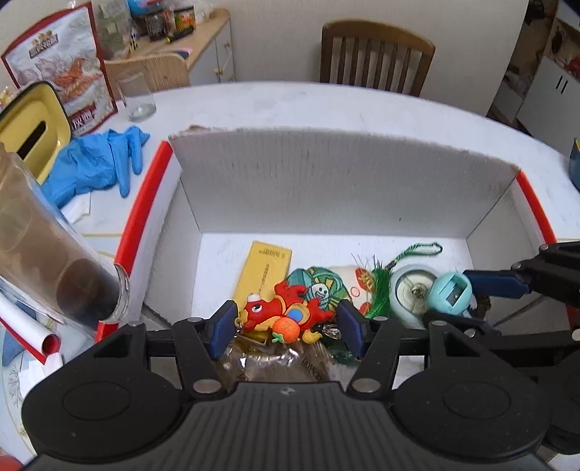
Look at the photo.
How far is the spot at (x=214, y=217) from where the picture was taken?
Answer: The depth is 8.9 inches.
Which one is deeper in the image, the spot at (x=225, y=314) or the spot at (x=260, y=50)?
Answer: The spot at (x=260, y=50) is the more distant one.
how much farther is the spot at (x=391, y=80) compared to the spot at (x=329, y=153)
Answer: By about 28.9 inches.
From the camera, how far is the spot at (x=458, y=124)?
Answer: It's about 14.9 inches away.
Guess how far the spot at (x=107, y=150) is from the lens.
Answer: About 10.1 inches.
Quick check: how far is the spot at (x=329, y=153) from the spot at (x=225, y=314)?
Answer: It comes to 4.7 inches.
